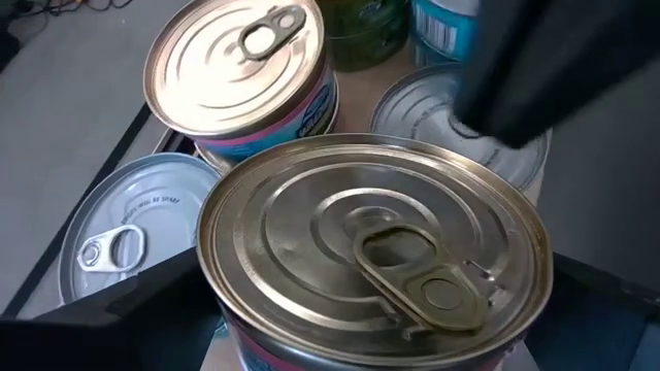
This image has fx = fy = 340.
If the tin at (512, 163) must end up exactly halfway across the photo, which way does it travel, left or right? left
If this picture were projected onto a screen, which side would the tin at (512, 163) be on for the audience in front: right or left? right
